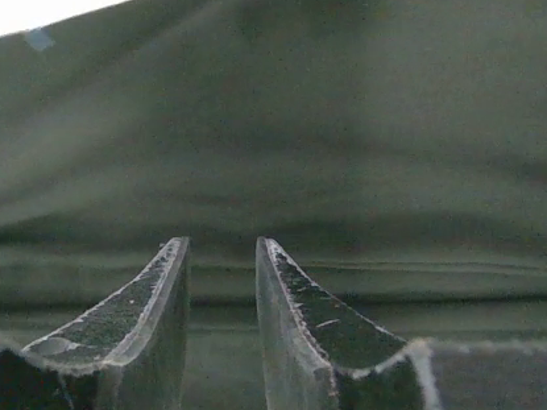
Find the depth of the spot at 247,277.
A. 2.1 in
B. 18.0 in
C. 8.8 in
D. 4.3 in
C
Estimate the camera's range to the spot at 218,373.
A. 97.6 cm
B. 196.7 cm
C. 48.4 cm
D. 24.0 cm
D
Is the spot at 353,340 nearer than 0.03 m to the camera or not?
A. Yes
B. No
B
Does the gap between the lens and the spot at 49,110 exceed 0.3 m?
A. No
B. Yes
A
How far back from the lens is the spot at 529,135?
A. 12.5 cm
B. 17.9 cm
B
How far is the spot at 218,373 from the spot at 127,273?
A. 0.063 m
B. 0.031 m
A
